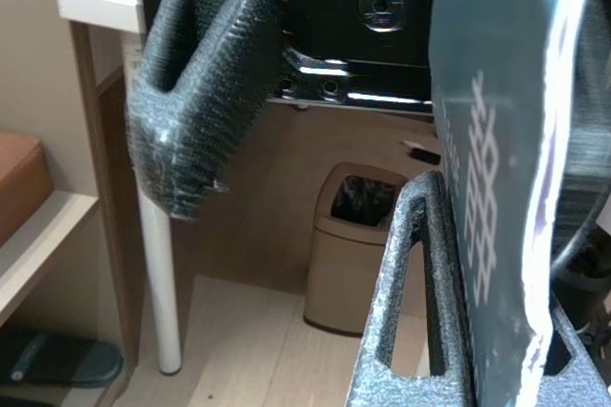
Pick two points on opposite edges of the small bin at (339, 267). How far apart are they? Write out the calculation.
Physical size ≈ 34.3 cm
Edge pixels: (321, 328), (369, 166)
Apparent size = √((369 - 321)² + (328 - 166)²) = 169 px
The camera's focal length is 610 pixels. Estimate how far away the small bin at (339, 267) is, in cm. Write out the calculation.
Depth = focal length × physical size / apparent size = 610 × 34.3 / 169 = 123.8 cm
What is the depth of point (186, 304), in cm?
125.1
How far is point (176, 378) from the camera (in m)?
1.113
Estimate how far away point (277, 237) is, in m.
1.451
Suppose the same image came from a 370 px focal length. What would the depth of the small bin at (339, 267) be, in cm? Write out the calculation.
Depth = focal length × physical size / apparent size = 370 × 34.3 / 169 = 75.1 cm
